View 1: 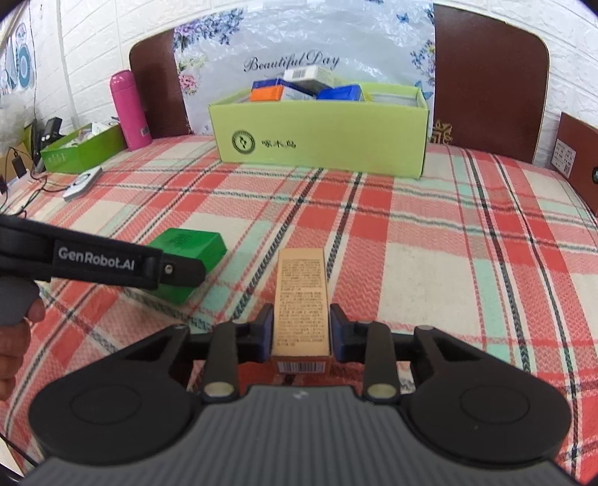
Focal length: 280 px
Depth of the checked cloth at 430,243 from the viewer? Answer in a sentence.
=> Seen from the camera, the checked cloth at 430,243 lies at a depth of 225 mm.
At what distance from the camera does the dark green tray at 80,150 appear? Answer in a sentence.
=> The depth at the dark green tray at 80,150 is 431 mm.
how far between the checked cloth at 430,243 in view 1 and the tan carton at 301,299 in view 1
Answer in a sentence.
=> From the checked cloth at 430,243 in view 1 to the tan carton at 301,299 in view 1 it is 147 mm.
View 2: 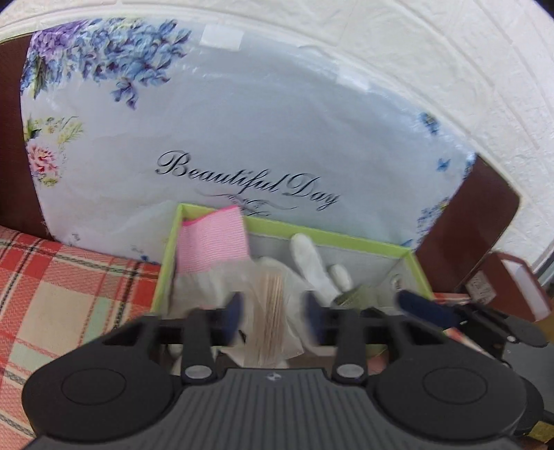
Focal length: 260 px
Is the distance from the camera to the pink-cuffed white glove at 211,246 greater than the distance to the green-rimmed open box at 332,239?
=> no
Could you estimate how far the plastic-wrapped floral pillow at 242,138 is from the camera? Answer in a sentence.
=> The plastic-wrapped floral pillow at 242,138 sits 196 mm from the camera.
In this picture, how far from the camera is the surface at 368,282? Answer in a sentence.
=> The distance from the camera to the surface at 368,282 is 331 mm.
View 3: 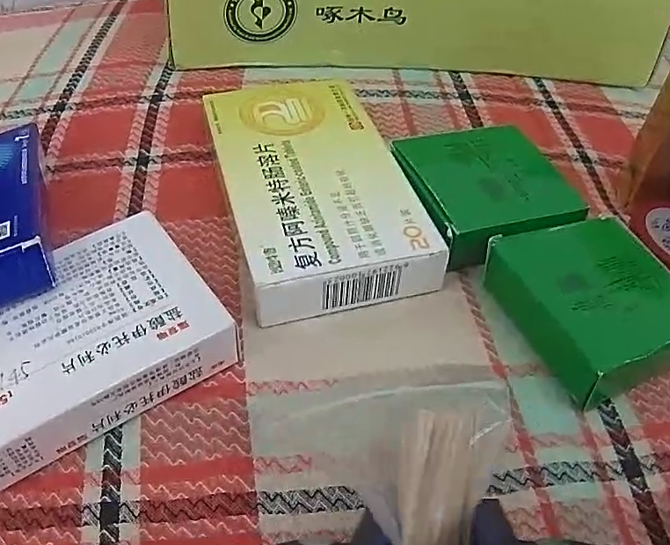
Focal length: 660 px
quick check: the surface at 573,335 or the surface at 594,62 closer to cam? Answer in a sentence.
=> In this photo, of the surface at 573,335 and the surface at 594,62, the one closer to the camera is the surface at 573,335.
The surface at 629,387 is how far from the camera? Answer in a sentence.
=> The distance from the camera to the surface at 629,387 comes out to 197 mm.
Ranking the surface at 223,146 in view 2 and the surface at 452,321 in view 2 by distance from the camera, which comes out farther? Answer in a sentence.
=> Between the surface at 223,146 in view 2 and the surface at 452,321 in view 2, the greater distance from the camera belongs to the surface at 223,146 in view 2.
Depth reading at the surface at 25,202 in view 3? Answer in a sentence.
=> The surface at 25,202 in view 3 has a depth from the camera of 198 mm.
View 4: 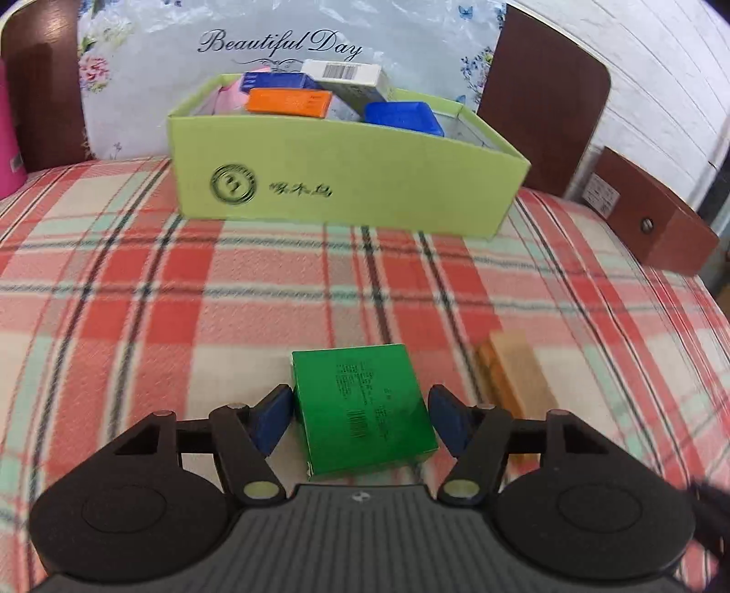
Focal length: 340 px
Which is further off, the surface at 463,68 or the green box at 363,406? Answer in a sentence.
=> As for the surface at 463,68 and the green box at 363,406, the farther away is the surface at 463,68.
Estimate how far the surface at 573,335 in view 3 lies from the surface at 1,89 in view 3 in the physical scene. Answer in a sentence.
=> The distance of the surface at 1,89 in view 3 from the surface at 573,335 in view 3 is about 311 mm.
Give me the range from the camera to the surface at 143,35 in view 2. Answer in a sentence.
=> From where the picture was taken, the surface at 143,35 in view 2 is about 127 mm away.
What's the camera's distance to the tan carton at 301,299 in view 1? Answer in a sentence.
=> The photo places the tan carton at 301,299 in view 1 at a depth of 136 mm.
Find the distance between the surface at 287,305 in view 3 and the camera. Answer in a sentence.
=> Along the camera's viewing axis, the surface at 287,305 in view 3 is 206 mm out.
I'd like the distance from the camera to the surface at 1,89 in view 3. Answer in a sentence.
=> The surface at 1,89 in view 3 is at a depth of 316 mm.
